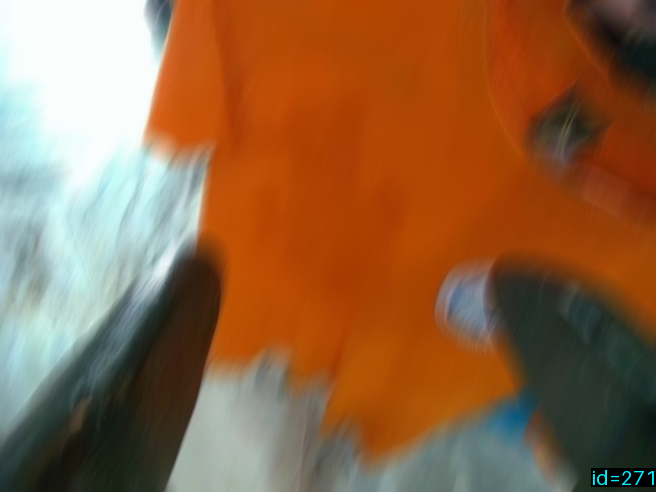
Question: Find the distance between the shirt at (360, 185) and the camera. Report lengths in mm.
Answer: Around 311 millimeters.

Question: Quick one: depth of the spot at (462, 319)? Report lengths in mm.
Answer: Around 337 millimeters.

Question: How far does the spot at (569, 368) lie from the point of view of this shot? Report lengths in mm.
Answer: Around 71 millimeters.

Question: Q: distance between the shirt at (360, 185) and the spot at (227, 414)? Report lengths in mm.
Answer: Around 578 millimeters.

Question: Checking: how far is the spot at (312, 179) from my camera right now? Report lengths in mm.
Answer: Around 328 millimeters.

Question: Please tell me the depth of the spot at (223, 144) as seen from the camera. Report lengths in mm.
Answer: Around 329 millimeters.

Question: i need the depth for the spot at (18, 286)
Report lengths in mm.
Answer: Around 788 millimeters.

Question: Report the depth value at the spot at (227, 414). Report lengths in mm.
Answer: Around 727 millimeters.

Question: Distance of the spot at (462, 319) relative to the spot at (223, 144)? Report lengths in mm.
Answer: Around 239 millimeters.

